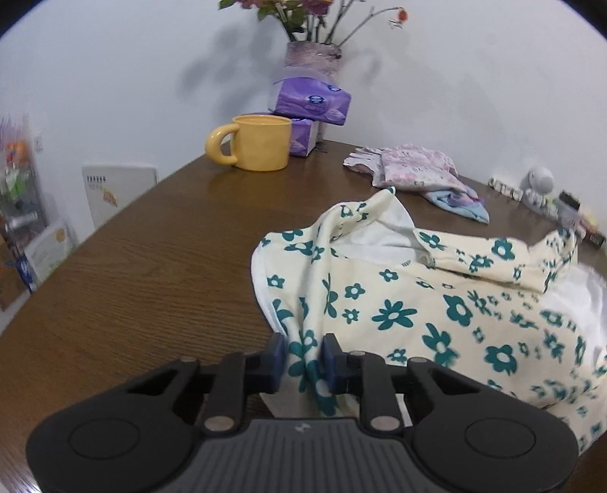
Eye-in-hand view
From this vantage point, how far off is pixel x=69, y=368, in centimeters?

13.0 centimeters

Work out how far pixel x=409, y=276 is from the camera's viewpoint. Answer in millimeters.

227 millimeters

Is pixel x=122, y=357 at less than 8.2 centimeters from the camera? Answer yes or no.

No

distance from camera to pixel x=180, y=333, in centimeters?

17.1 centimeters

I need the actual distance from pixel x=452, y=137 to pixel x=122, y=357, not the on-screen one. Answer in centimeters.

80.3 centimeters

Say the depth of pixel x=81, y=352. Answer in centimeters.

14.2 centimeters

